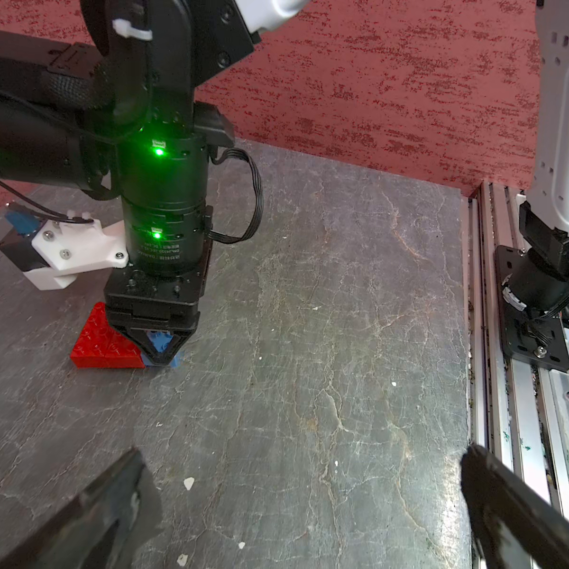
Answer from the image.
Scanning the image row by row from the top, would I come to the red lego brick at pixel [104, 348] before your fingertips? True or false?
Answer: True.
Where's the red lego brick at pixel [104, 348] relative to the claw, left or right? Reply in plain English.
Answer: Horizontally, the red lego brick at pixel [104, 348] is offset from the gripper to the left.
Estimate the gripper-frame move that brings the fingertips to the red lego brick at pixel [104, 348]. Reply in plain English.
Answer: In the end effector's own frame, reaching the red lego brick at pixel [104, 348] takes a move of 19.5 cm to the left, 10.8 cm down and 18.9 cm forward.
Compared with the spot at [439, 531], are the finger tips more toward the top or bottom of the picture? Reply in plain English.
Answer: The finger tips are closer to the top edge than the spot at [439, 531].
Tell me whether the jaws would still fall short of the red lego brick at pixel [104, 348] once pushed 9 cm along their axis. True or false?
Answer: True.
